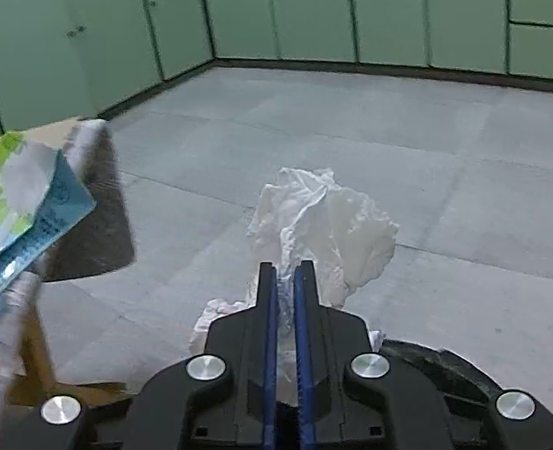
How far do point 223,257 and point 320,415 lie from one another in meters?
1.08

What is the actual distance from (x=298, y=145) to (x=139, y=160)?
596 mm

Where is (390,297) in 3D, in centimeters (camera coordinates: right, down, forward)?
(23.5, 15.4, 95.0)

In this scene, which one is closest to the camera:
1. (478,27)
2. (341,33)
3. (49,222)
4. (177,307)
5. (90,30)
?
(49,222)

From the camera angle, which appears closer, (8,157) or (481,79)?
(8,157)

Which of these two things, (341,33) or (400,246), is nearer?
(400,246)

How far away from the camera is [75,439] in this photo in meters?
0.07

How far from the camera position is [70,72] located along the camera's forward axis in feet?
6.21

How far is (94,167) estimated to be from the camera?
2.030 ft

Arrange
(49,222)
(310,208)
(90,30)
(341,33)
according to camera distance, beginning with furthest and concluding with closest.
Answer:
(341,33), (90,30), (49,222), (310,208)

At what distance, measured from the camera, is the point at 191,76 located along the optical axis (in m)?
2.55

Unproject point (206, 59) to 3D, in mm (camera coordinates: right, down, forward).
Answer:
(-413, -947, 2585)

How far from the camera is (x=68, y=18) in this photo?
179.7 centimetres

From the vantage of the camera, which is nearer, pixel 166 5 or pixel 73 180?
pixel 73 180

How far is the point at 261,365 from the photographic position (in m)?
0.09

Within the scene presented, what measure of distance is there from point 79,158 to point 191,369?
0.46 metres

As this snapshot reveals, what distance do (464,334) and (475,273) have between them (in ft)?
0.58

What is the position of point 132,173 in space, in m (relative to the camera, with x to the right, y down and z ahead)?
(-0.513, -0.175, 1.610)

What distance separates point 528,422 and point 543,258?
3.422ft

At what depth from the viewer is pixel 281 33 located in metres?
2.29

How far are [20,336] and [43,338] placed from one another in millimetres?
245

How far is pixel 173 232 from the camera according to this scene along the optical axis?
126.6cm

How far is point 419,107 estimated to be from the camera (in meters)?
1.72
